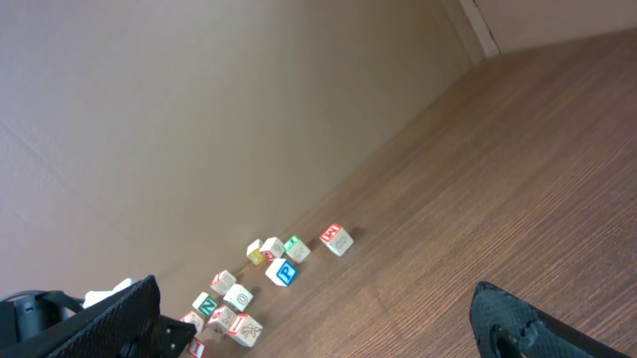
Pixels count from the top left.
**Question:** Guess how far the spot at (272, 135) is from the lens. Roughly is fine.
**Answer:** The estimated depth of the spot at (272, 135) from the camera is 601 mm.

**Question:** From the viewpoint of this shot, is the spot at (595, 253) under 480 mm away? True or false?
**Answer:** True

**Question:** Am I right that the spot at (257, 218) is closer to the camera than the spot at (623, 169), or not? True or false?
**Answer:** False

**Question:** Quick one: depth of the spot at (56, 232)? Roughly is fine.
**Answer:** The camera sees the spot at (56, 232) at a depth of 538 mm.

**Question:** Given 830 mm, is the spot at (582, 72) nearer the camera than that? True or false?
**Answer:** True

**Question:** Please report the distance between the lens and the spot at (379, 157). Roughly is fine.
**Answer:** Along the camera's viewing axis, the spot at (379, 157) is 628 mm out.

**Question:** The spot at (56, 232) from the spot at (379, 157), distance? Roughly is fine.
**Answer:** The estimated distance from the spot at (379, 157) to the spot at (56, 232) is 584 mm.

